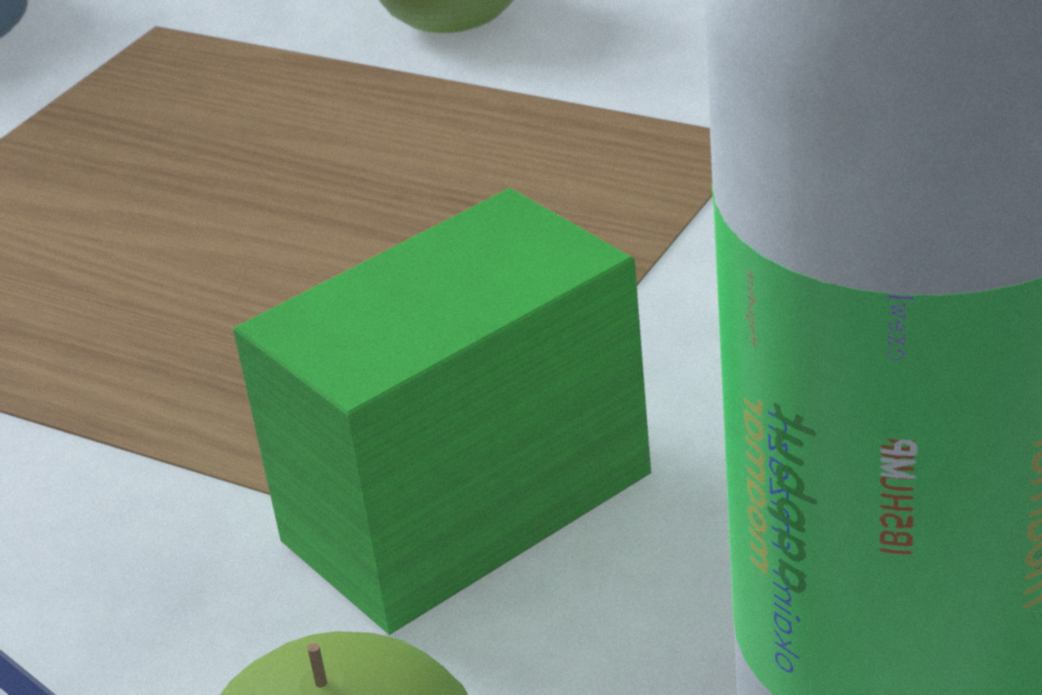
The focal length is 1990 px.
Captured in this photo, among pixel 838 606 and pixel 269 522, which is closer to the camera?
pixel 838 606

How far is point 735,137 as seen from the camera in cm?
34.1

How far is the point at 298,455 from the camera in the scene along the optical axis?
0.488m

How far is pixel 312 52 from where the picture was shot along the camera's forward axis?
75.7cm

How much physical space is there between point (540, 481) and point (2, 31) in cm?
39.1

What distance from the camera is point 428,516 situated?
484 mm

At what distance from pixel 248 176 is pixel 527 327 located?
0.763 ft

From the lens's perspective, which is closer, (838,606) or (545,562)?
(838,606)

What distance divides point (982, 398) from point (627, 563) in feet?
0.581

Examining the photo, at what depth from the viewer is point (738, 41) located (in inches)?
13.01

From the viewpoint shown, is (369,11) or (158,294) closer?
(158,294)

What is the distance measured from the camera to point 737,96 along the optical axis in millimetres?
335

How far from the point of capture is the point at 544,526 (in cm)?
51.4

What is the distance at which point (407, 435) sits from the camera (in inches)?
18.42

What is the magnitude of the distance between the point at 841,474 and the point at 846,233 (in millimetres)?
52

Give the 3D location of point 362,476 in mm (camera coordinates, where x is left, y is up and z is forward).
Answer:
(37, -30, 464)

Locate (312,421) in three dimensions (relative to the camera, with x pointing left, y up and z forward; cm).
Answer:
(4.9, -1.7, 47.1)
